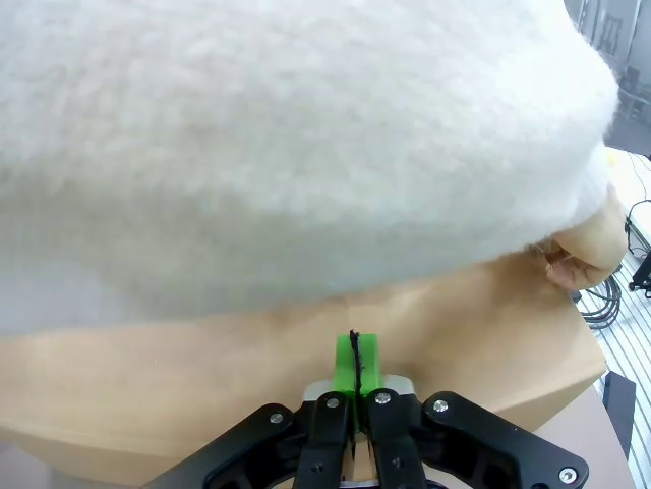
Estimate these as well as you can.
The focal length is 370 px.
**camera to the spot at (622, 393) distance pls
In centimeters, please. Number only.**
38.0

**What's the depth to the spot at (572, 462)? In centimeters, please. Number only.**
6.4

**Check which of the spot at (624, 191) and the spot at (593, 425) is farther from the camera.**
spot at (624, 191)

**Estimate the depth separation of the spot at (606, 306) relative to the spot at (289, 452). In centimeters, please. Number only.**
40.1

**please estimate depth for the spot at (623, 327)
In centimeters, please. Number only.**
48.7

